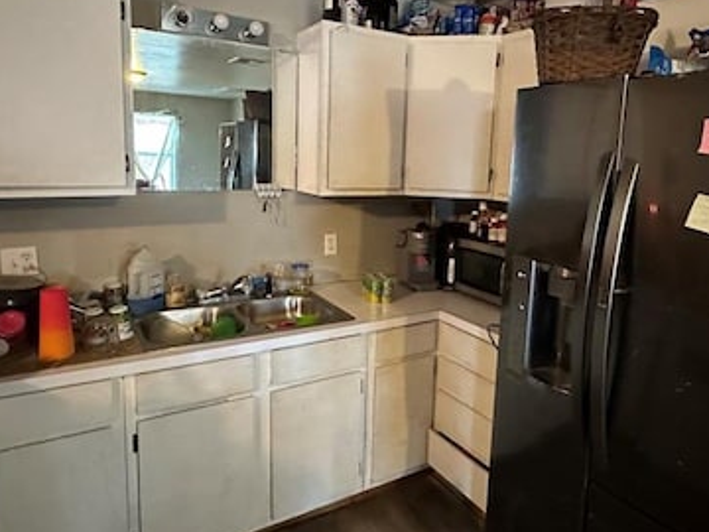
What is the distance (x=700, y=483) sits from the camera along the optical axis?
107cm

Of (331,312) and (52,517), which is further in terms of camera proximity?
(331,312)

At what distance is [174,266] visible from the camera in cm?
226

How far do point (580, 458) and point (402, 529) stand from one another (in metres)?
1.10

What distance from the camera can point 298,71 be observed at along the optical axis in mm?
2208

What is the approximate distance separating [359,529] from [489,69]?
1.98 m

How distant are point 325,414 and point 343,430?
0.12 m

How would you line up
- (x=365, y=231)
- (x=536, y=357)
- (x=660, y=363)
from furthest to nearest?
1. (x=365, y=231)
2. (x=536, y=357)
3. (x=660, y=363)

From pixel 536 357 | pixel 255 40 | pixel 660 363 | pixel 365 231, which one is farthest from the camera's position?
pixel 365 231

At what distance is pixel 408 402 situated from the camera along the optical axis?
2316 mm

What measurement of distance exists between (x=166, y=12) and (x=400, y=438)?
1.98 meters

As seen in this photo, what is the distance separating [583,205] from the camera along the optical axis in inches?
49.7

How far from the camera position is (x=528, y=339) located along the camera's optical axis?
1.48m

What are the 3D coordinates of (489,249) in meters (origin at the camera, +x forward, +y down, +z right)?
(2.30, -0.08, 0.63)

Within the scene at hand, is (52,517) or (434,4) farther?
(434,4)

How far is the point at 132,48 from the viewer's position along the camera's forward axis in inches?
71.8

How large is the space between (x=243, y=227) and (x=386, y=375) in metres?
0.92

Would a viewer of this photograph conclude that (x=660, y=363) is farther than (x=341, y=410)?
No

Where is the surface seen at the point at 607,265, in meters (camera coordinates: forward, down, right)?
(1.13, 0.00, 0.58)

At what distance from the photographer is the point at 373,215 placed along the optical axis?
264 centimetres

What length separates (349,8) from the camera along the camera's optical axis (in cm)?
205

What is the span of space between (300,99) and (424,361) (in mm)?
1275

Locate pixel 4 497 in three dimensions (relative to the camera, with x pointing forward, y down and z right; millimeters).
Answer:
(1640, 664, -1005)
